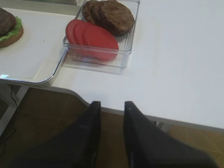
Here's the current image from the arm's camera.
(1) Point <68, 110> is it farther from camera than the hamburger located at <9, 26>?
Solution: Yes
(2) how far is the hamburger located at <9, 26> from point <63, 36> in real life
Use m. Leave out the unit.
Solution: 0.113
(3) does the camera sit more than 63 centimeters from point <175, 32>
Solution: No
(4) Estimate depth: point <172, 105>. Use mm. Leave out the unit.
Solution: 303
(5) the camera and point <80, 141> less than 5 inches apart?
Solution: Yes
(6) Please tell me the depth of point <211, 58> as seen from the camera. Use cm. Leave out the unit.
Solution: 37.1
